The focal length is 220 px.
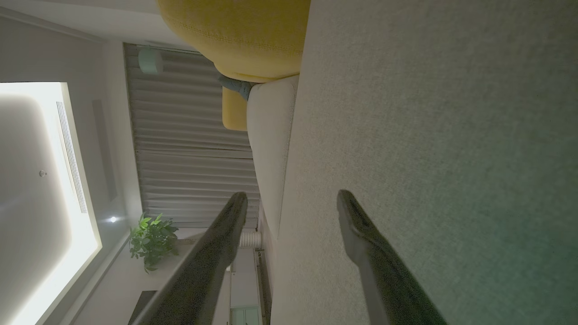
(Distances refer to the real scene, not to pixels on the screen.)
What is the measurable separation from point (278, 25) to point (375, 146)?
0.44 metres

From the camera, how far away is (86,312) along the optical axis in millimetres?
2418

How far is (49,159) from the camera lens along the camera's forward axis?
6.964 ft

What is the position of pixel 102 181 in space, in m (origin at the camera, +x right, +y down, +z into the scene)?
(-2.691, 0.007, 3.130)

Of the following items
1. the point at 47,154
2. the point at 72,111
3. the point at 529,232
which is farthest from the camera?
the point at 72,111

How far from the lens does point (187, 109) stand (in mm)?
3476

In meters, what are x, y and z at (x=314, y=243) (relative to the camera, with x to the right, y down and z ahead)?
(0.029, 0.070, 0.249)

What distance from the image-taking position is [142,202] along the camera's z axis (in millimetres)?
3816

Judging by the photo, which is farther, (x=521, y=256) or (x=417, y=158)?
(x=417, y=158)

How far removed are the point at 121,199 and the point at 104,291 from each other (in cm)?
153.7

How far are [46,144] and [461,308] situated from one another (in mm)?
3180

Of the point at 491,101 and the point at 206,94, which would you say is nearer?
the point at 491,101

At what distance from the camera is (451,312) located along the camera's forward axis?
104 mm

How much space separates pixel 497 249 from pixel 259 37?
536 mm

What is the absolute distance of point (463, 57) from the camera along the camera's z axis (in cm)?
9.8

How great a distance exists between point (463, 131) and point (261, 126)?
964 mm

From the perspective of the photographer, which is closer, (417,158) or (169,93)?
(417,158)

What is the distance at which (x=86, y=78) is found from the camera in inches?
105.98

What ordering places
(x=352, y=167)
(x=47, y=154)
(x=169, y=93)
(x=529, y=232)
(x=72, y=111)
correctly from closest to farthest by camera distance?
1. (x=529, y=232)
2. (x=352, y=167)
3. (x=47, y=154)
4. (x=72, y=111)
5. (x=169, y=93)

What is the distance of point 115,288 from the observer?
2.78 metres

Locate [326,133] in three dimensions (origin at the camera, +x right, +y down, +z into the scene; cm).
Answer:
(3.8, -4.8, 22.9)

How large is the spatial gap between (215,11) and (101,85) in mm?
3725

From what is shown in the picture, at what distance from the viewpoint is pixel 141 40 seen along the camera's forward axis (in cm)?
272.9
